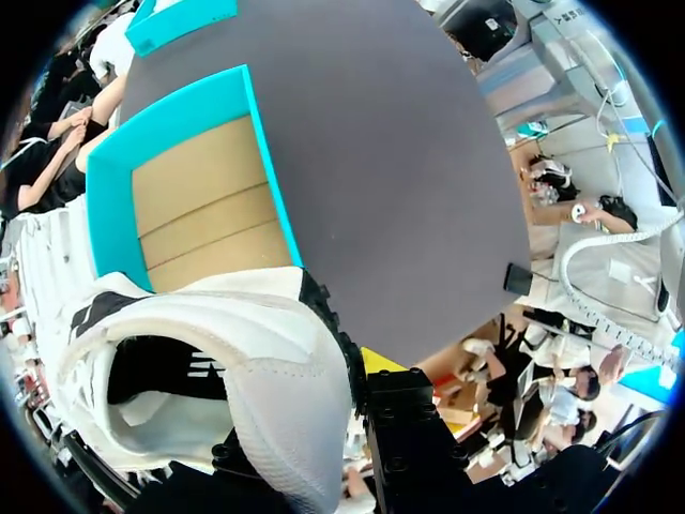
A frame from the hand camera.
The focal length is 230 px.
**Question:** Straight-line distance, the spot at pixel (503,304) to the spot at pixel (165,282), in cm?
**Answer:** 80.6 cm

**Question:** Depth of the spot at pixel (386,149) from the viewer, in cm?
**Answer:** 39.4 cm

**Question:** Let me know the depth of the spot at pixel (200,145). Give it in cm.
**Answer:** 31.2 cm

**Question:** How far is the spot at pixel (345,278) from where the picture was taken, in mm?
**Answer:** 401 mm

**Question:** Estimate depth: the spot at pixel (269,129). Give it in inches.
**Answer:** 13.5 in

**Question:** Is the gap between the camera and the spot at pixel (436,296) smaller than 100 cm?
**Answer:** yes

